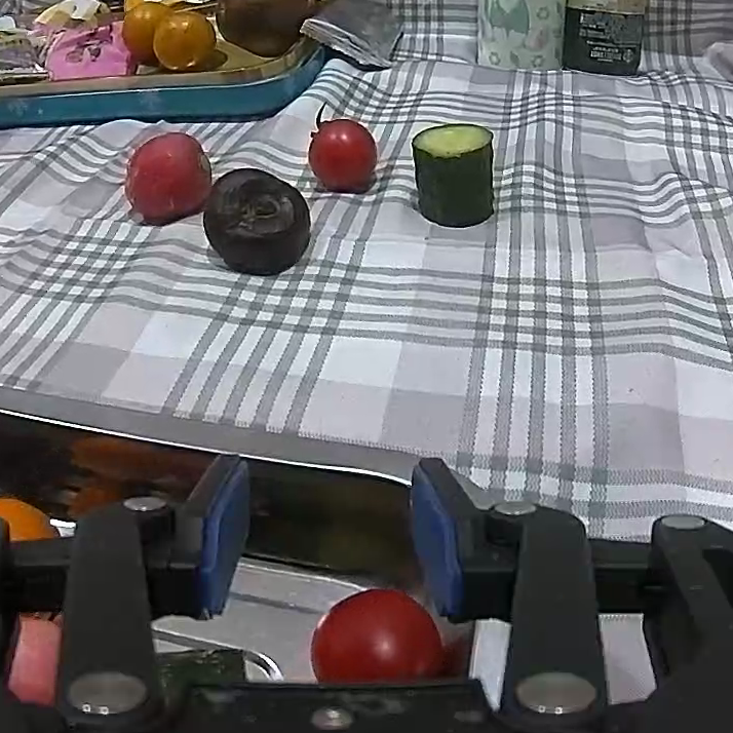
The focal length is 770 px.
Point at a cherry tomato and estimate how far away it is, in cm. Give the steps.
Location: (343, 155)
Edges: (342, 117), (342, 193)
Apparent size = 193 - 117 = 76 px
Actual size ~ 3.8 cm
Depth = focal length * actual size / apparent size = 770 * 3.8 / 76 = 38.5 cm
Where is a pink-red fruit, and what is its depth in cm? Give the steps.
Location: (168, 176)
Edges: (152, 136), (181, 219)
Apparent size = sqrt((181 - 152)**2 + (219 - 136)**2) = 88 px
Actual size ~ 4.2 cm
Depth = focal length * actual size / apparent size = 770 * 4.2 / 88 = 36.8 cm
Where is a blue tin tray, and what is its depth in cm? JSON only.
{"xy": [112, 104], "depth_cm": 46.5}
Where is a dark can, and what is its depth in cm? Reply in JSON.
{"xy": [607, 6], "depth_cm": 48.3}
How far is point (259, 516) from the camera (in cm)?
22.1
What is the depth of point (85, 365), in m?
0.278
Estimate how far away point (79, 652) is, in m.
0.062
